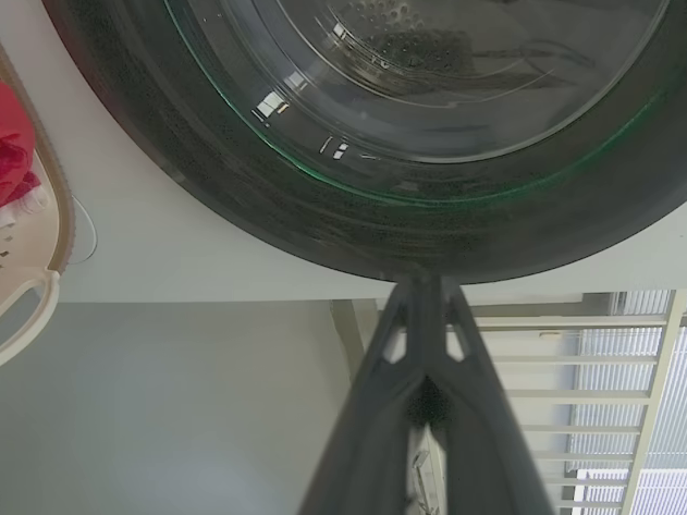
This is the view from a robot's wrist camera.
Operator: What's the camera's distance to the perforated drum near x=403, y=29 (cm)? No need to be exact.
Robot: 40
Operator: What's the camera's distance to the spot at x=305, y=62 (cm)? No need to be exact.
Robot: 42
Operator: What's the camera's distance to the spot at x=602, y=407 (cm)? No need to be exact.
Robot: 178
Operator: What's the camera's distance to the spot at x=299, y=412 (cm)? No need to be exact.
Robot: 148
